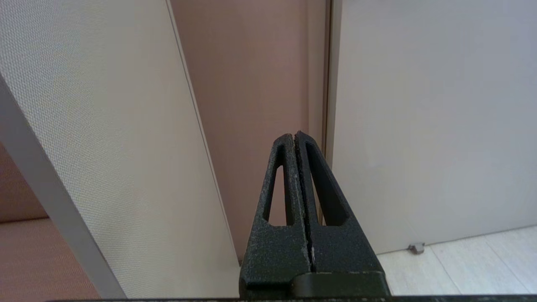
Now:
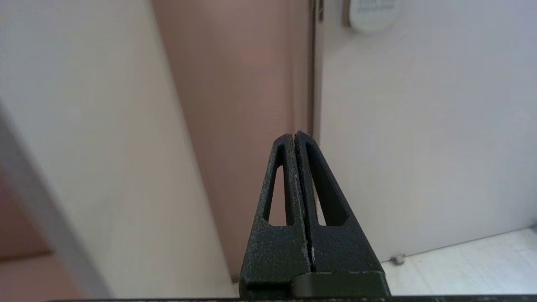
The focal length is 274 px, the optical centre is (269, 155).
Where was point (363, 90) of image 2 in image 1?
[386, 49]
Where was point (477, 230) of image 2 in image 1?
[506, 220]
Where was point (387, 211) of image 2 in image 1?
[407, 193]
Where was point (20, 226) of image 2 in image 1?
[17, 189]
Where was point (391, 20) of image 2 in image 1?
out of view
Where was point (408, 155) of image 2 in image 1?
[434, 129]
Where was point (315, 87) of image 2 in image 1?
[332, 45]
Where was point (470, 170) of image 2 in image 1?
[503, 148]
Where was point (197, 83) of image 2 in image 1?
[204, 41]
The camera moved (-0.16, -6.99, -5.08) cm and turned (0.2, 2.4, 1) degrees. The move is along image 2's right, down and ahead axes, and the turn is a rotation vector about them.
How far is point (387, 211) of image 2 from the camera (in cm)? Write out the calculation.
Same point in image 1: (407, 193)
Lens distortion: small
Corrected for the turn = (407, 193) rotated by (-0.2, -2.4, -1) degrees = (394, 191)
Parallax in y = 191 - 211 = -20 px
Pixels from centre = 191 - 155 = 36 px
Depth = (focal length × move down - pixels from centre × move ahead) / parallax = (274 × (-6.99) - 36 × (-5.08)) / (-20) = (-1915.26 - (-182.88)) / (-20) = -1732.38 / (-20) = 86.6 cm
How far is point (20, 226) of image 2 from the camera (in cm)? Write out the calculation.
Same point in image 1: (17, 189)
Lens distortion: small
Corrected for the turn = (17, 189) rotated by (-0.2, -2.4, -1) degrees = (-4, 196)
Parallax in y = 196 - 226 = -30 px
Pixels from centre = 196 - 155 = 41 px
Depth = (focal length × move down - pixels from centre × move ahead) / parallax = (274 × (-6.99) - 41 × (-5.08)) / (-30) = (-1915.26 - (-208.28)) / (-30) = -1706.98 / (-30) = 56.9 cm
